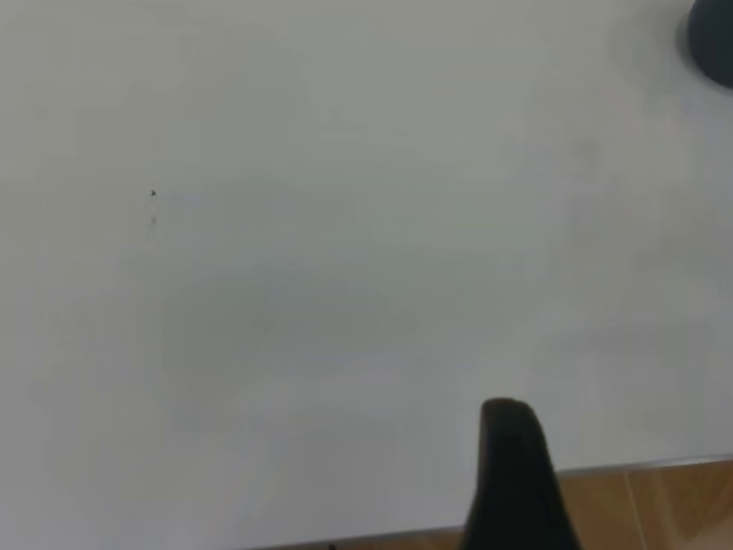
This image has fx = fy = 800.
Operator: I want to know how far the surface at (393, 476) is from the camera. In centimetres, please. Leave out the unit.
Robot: 46.9
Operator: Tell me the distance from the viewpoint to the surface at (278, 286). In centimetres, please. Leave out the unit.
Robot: 51.7
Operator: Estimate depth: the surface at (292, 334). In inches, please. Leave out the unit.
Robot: 19.8
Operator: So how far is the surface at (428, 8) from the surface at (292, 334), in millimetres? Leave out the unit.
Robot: 281
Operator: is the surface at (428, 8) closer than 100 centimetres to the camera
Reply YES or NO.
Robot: YES
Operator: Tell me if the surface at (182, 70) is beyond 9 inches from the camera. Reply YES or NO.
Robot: YES
